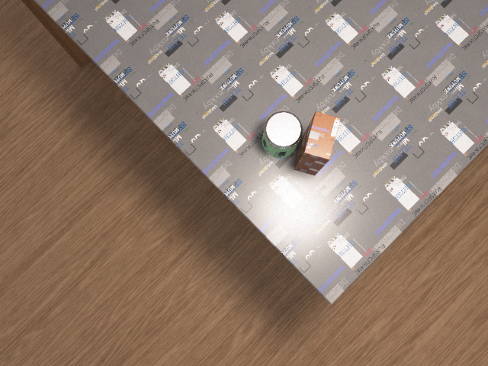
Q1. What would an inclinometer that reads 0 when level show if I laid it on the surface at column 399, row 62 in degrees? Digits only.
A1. 0

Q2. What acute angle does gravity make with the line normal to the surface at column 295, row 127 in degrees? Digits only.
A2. 0

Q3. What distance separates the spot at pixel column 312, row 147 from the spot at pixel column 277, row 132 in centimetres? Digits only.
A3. 10.4

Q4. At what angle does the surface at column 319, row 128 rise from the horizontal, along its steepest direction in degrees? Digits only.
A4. 0

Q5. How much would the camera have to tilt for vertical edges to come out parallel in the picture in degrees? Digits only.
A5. 82

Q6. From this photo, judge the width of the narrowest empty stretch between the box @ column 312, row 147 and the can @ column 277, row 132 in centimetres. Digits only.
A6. 0.8

